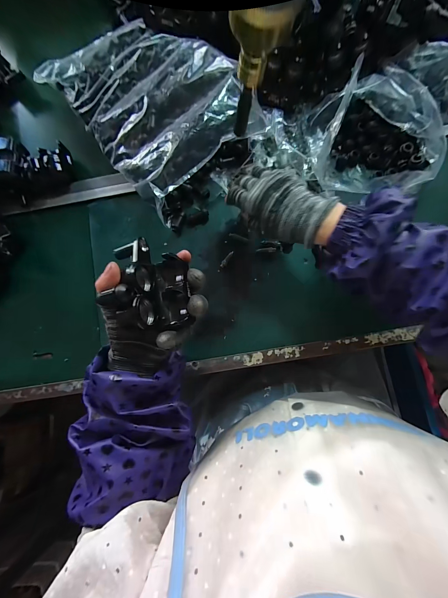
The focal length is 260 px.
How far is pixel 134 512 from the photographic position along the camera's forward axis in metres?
0.233

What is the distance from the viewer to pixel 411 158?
36.2 centimetres

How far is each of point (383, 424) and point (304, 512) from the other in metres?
0.100

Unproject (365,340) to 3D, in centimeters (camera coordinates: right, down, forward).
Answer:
(19.4, 5.7, 35.3)

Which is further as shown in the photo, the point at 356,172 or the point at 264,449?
the point at 356,172

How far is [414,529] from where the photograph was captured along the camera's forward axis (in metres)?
0.150

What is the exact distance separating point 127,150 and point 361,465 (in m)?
0.441

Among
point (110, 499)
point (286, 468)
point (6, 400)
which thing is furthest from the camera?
point (6, 400)

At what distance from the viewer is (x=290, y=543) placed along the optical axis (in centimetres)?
17.3

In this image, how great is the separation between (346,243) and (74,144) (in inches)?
20.47

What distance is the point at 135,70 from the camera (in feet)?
1.148

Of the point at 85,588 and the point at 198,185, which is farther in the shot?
the point at 198,185

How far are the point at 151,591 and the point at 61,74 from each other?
57.9 cm

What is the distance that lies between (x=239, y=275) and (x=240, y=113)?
0.201 metres

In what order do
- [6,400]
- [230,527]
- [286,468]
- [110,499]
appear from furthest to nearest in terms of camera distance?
[6,400] → [110,499] → [286,468] → [230,527]

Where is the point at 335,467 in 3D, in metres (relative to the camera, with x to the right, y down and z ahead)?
(0.088, 0.133, 0.203)

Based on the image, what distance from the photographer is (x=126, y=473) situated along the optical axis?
0.785 feet

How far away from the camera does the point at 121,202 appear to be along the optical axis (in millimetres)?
403

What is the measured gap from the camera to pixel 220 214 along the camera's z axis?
38.6 cm

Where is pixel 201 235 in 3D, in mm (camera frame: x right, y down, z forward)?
(-35, -97, 388)

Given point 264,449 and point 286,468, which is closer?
point 286,468

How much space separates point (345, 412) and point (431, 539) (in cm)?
10.7

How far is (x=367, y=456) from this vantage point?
7.87 inches
